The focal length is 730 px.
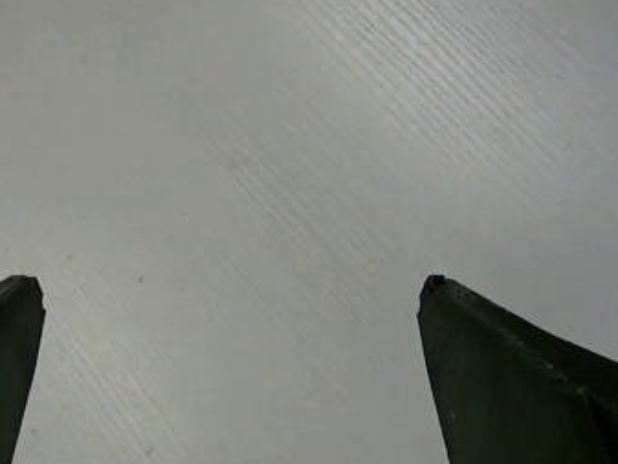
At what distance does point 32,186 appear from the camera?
352mm

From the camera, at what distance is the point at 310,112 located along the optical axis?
32.7cm

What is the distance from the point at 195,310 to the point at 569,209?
163mm

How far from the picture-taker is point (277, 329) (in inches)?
12.52

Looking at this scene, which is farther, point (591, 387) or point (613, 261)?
point (613, 261)

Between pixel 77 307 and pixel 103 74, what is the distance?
0.116 m

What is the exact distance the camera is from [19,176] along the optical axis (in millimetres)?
354

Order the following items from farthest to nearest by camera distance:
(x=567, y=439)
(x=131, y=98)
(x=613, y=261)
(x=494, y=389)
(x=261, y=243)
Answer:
(x=131, y=98) > (x=261, y=243) > (x=613, y=261) > (x=494, y=389) > (x=567, y=439)

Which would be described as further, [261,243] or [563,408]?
[261,243]

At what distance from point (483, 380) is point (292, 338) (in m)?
0.205

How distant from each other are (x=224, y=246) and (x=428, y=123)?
4.11 inches

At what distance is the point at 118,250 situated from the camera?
0.338 metres

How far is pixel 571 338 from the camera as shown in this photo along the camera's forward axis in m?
0.295

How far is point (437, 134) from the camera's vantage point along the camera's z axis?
0.315 metres

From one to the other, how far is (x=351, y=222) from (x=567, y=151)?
9.2 centimetres

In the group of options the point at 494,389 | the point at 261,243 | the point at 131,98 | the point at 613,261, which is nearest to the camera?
the point at 494,389

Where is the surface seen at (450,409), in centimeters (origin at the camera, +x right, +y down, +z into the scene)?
(2.5, 3.2, 13.5)

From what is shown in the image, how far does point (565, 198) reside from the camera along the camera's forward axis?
0.990 feet

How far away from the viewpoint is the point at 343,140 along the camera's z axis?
1.059ft

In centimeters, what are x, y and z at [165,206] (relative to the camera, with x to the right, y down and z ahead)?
(-6.7, -1.2, 33.6)

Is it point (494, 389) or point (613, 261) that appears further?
point (613, 261)

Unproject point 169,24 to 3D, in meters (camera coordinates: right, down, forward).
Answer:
(-0.069, -0.102, 0.348)

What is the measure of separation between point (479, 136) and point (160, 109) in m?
0.148
